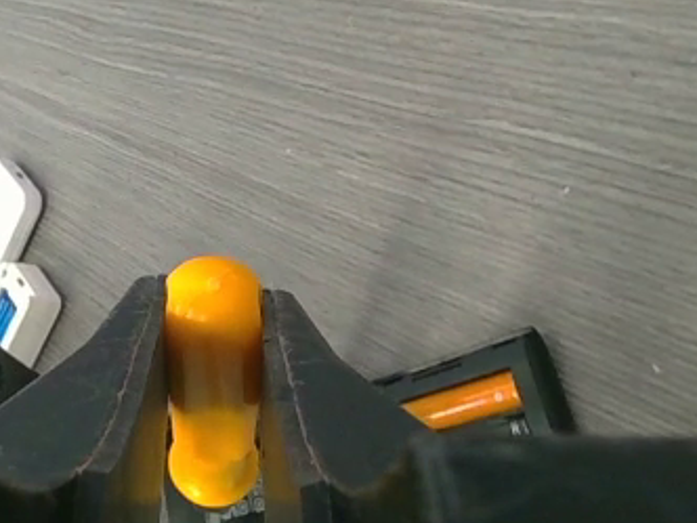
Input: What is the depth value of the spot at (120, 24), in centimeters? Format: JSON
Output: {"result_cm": 37.7}
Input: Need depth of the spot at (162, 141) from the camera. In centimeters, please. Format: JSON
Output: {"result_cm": 34.8}
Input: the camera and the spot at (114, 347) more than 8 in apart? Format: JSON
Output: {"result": false}
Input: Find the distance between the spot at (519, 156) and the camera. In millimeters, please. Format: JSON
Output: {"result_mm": 251}
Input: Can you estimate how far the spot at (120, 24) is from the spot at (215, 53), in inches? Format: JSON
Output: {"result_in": 2.9}
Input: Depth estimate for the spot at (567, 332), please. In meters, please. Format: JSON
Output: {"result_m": 0.237}
